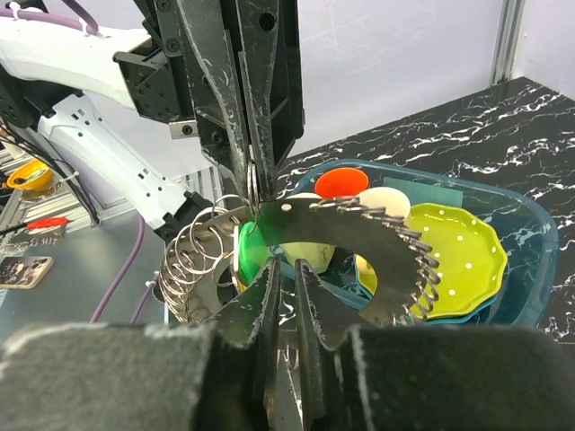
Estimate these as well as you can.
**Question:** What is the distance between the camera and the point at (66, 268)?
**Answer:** 27.8 inches

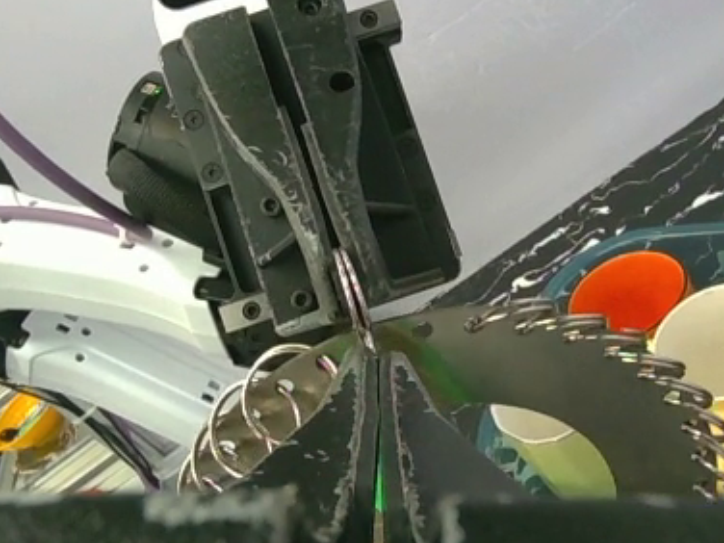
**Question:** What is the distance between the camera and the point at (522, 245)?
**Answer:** 30.5 inches

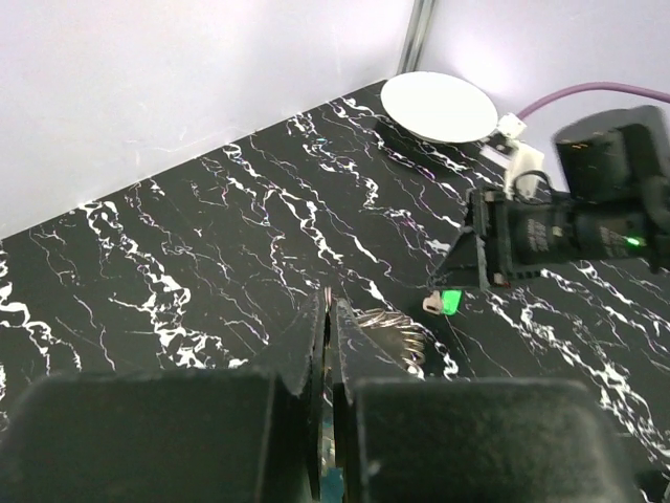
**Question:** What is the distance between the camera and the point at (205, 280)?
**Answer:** 19.6 inches

